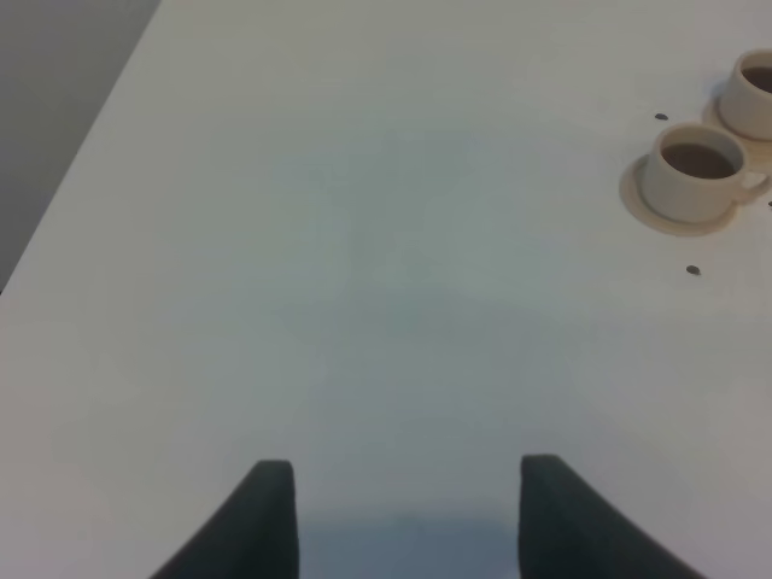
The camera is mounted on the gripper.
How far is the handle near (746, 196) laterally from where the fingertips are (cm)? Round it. right by 18 cm
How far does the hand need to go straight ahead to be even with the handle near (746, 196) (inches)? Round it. approximately 11 in
